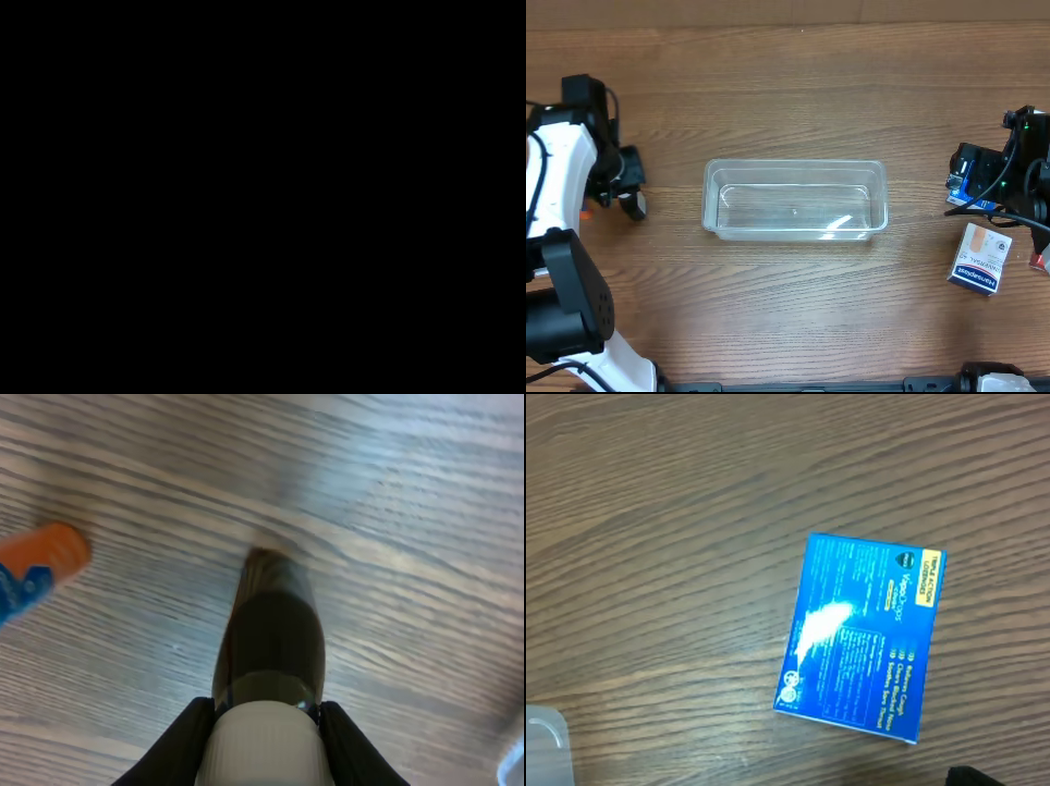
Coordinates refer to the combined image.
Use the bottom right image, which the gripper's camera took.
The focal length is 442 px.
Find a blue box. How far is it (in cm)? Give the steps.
Position in the image: (863, 641)
Edge pixels: (844, 727), (875, 542)
Size in pixels = sqrt((875 - 844)^2 + (727 - 542)^2) = 188 px
Actual size: about 11.3 cm
Distance from the camera = focal length * actual size / size in pixels = 442 * 11.3 / 188 = 26.6 cm
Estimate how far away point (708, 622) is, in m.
0.305
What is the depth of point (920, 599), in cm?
25.7
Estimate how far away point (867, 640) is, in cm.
25.9
